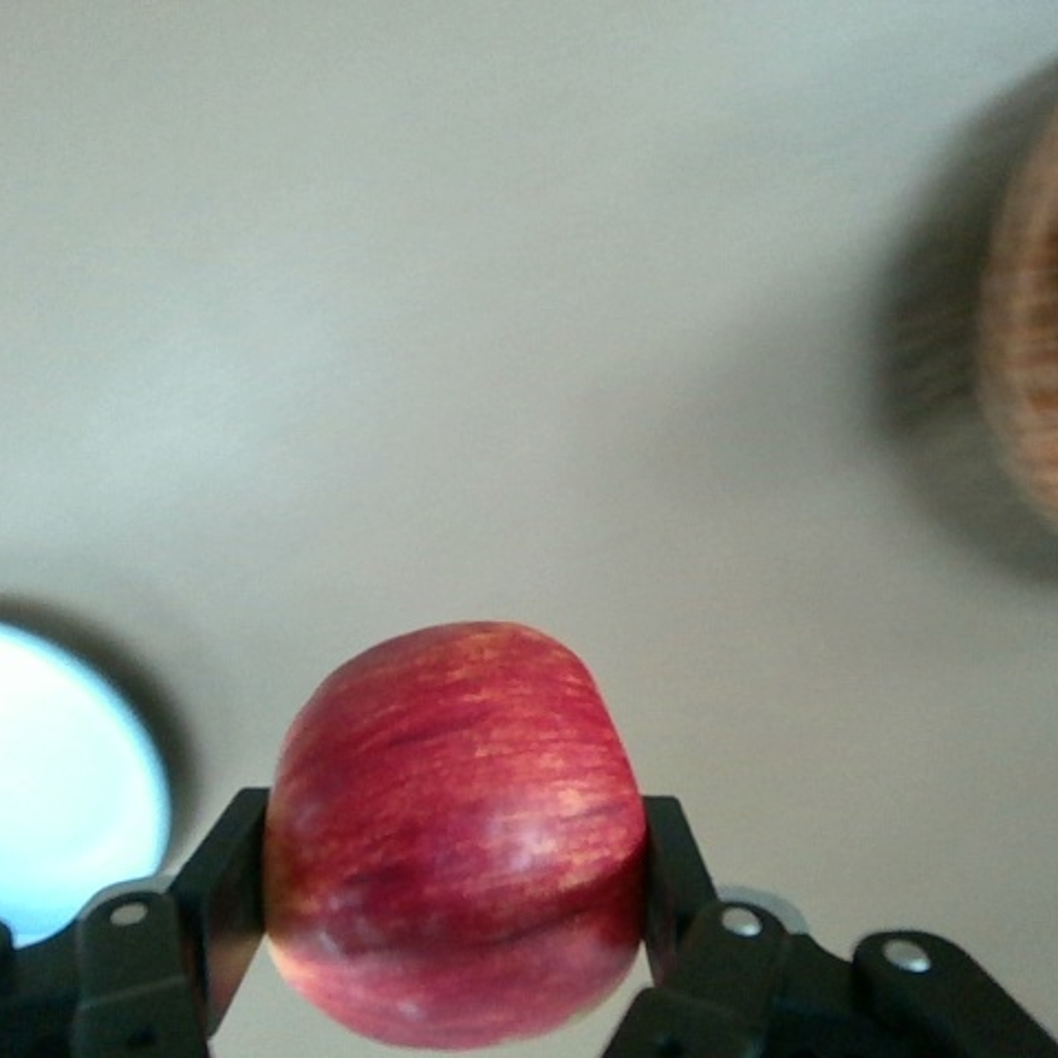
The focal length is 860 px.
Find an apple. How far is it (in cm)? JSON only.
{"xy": [457, 825], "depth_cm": 12.0}
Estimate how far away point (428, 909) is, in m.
0.117
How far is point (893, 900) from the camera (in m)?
0.469
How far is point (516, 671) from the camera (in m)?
0.140
